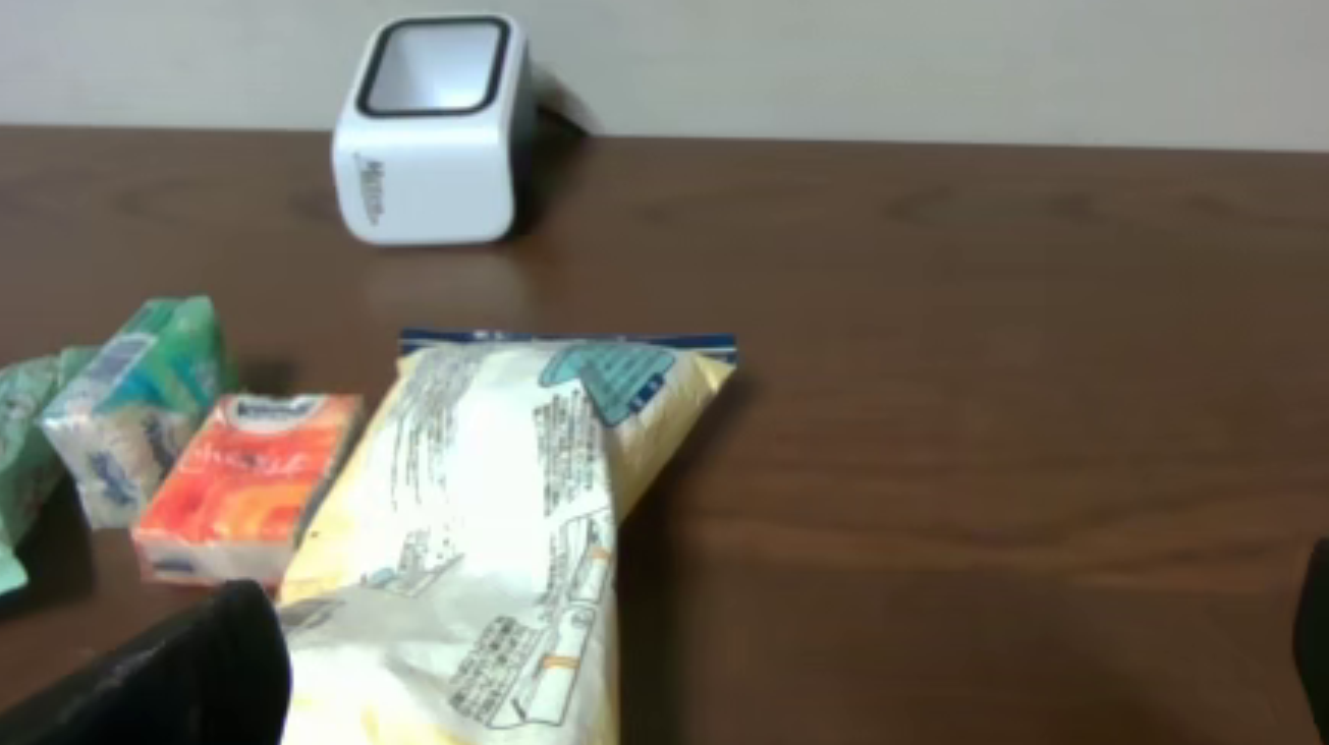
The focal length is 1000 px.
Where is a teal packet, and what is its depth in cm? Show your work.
Position in the image: (126, 413)
Edges: (73, 483), (218, 326)
Size in the image = √((218 − 73)² + (483 − 326)²) = 214 px
Actual size ≈ 7.1 cm
Depth = focal length × actual size ÷ size in the image = 1000 × 7.1 ÷ 214 = 33.2 cm
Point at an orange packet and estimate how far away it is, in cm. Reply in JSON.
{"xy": [215, 526], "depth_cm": 30.2}
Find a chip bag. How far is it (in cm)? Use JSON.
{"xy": [447, 590], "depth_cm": 26.2}
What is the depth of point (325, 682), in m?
0.219
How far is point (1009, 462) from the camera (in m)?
0.359
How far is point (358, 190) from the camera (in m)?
0.489
